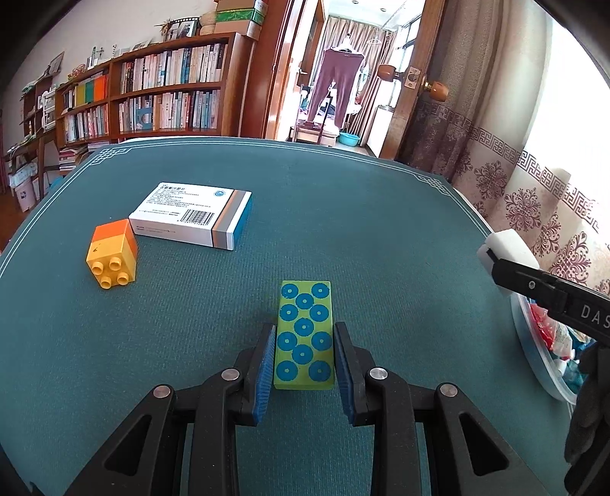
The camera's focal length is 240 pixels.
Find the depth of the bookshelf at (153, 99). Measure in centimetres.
Roughly 81 cm from the viewpoint.
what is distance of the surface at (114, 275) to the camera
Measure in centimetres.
Around 13 cm.
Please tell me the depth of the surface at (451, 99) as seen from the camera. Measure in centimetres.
It's about 54 cm away.
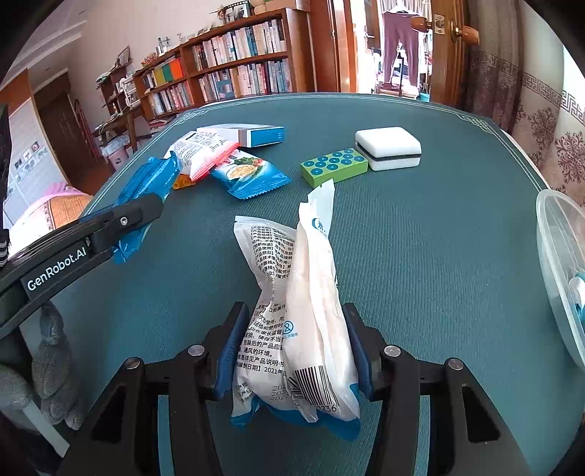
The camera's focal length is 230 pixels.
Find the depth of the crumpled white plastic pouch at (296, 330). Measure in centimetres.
Roughly 8 cm from the viewpoint.
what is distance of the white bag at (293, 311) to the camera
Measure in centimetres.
Around 9 cm.
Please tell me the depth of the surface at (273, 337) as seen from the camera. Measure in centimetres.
It's about 9 cm away.
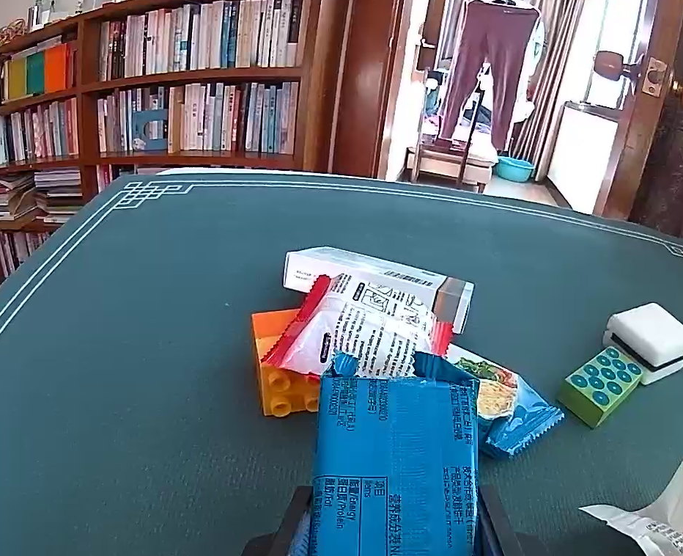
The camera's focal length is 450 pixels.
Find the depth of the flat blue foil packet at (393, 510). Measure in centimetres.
Roughly 10 cm from the viewpoint.
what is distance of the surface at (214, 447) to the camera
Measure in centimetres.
Around 18 cm.
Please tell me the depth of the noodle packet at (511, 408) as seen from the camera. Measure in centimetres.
It's about 18 cm away.
